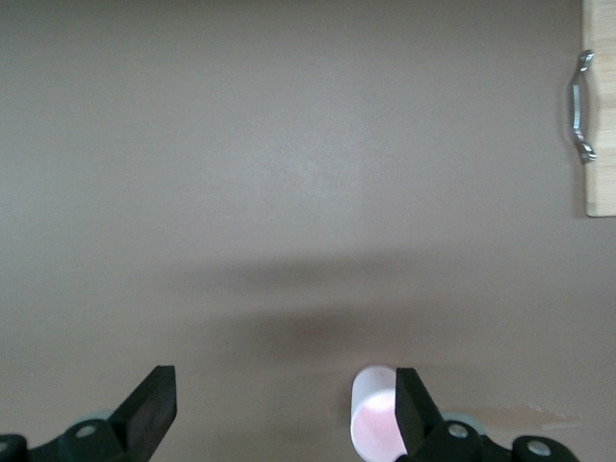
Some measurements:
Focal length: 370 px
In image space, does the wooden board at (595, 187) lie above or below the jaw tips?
above

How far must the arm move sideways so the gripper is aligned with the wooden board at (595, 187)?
right 32.2 centimeters

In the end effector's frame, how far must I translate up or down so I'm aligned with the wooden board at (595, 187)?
up 9.3 centimeters

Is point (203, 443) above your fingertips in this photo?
no

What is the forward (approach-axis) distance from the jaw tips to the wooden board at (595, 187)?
25.1 centimeters

